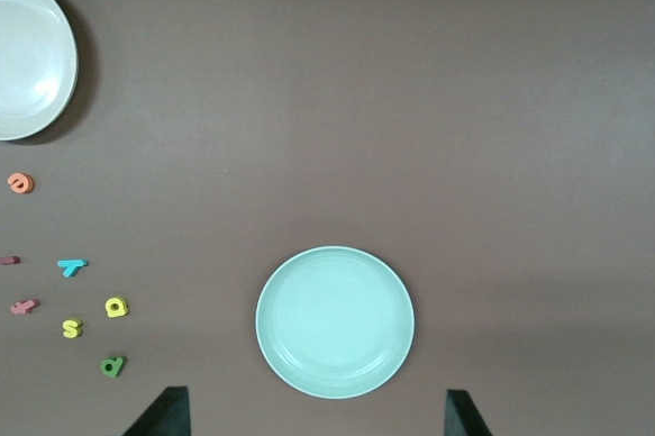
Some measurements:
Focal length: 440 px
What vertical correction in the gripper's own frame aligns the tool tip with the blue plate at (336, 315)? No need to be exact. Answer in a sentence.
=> The gripper should go 8 cm down.
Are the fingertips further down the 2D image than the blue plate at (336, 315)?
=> Yes.
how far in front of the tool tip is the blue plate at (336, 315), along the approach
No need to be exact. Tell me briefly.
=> Around 39 cm forward.
